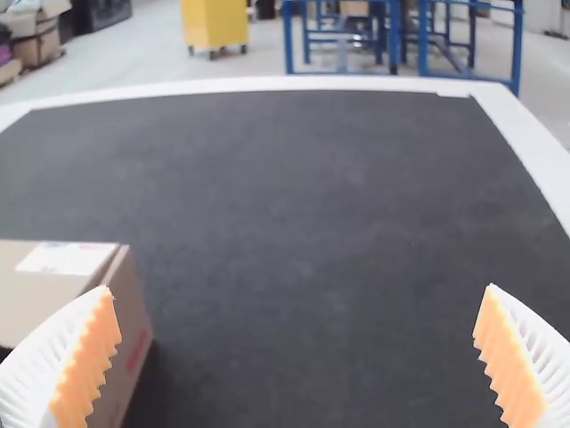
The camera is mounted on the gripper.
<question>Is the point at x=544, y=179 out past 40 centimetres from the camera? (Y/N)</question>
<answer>Y</answer>
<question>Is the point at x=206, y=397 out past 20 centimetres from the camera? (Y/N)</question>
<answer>Y</answer>
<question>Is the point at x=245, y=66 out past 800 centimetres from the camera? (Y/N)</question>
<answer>N</answer>
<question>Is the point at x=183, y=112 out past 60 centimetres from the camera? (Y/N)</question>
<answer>Y</answer>
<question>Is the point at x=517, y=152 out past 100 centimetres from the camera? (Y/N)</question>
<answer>N</answer>
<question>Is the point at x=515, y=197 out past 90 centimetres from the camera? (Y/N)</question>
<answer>N</answer>
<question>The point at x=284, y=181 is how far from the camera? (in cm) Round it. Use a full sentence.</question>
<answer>As far as I can tell, the point at x=284, y=181 is 60 centimetres from the camera.</answer>
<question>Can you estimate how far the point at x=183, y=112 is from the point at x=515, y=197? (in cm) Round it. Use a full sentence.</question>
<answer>The point at x=183, y=112 lies at a distance from the point at x=515, y=197 of about 60 centimetres.</answer>
